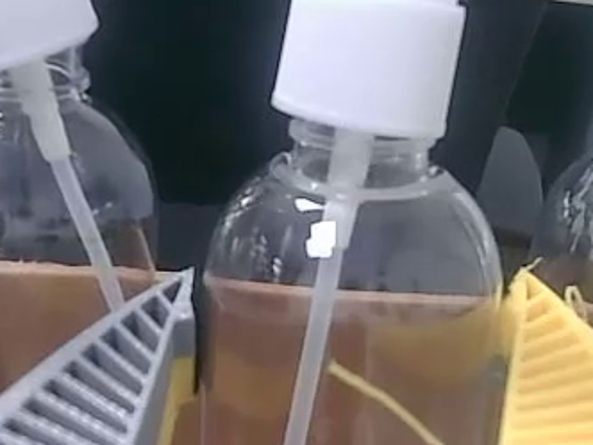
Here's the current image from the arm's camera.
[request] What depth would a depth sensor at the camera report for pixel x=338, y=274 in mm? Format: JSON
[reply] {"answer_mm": 117}
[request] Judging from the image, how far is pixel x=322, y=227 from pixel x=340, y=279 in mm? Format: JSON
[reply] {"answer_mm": 8}
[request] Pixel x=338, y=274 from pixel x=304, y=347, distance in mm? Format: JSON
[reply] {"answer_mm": 12}
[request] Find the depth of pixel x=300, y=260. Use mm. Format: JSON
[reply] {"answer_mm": 118}
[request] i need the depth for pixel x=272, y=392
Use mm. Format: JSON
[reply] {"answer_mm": 124}
